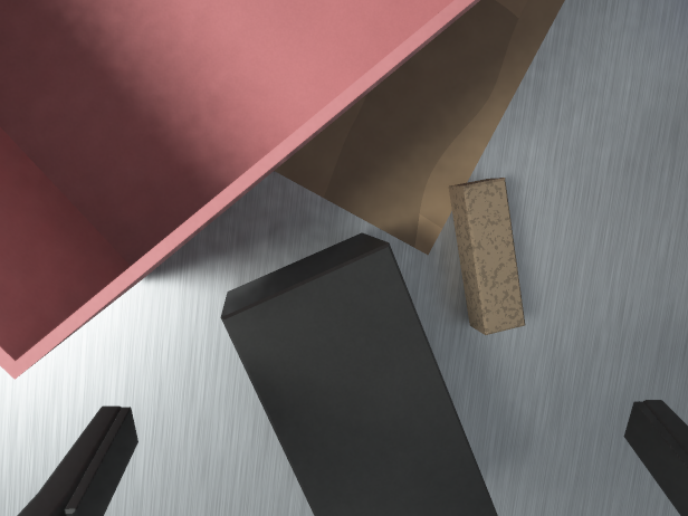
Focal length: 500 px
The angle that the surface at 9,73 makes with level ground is 0°.
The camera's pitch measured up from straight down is 13°.
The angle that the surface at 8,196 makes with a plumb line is 0°.
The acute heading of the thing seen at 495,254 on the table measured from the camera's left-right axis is 79°.
